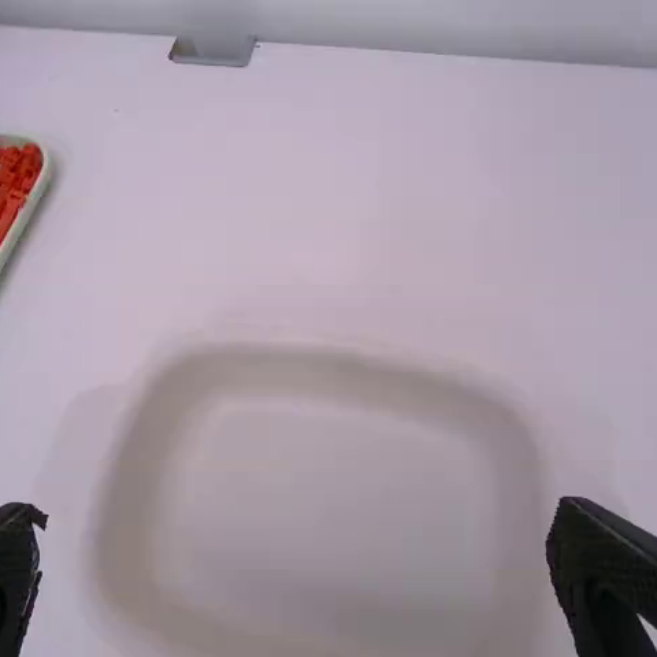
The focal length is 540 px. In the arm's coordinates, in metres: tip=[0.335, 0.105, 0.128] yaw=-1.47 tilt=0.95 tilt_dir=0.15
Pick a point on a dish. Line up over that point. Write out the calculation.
Dish: at (320, 505)
Where the gripper would land: (324, 585)
Gap right in the picture ≈ 0.000 m
Gap up in the picture ≈ 0.035 m
Picture right, in the arm's axes = (cos(yaw), sin(yaw)) = (cos(-1.47), sin(-1.47)) = (0.101, -0.995)
Picture up, in the arm's axes = (-sin(yaw), cos(yaw)) = (0.995, 0.101)
Move = gap right × picture right + gap up × picture up = 0.000 × (0.101, -0.995) + 0.035 × (0.995, 0.101) = (0.035, 0.004) m
Goal = tip + move = (0.335, 0.105) + (0.035, 0.004) = (0.370, 0.109) m
Length of the move = √(0.035² + 0.004²) = 0.035 m
Lined up before moving (within 0.02 m)? 0.035 ≥ 0.02, so no
